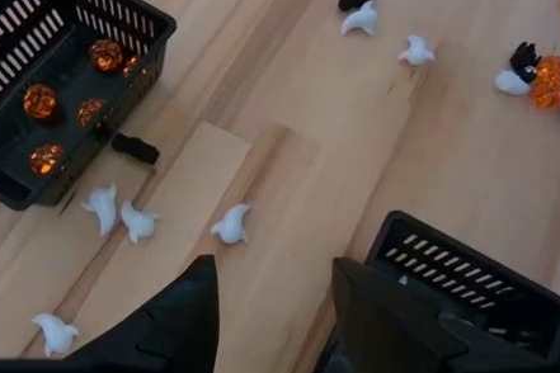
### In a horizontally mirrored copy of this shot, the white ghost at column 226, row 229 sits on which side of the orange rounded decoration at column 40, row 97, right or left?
Left

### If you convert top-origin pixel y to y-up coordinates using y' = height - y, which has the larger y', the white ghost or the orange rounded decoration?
The orange rounded decoration

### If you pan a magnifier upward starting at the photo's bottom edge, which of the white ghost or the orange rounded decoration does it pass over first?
The white ghost

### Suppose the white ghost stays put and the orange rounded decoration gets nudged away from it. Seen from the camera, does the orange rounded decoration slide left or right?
Left

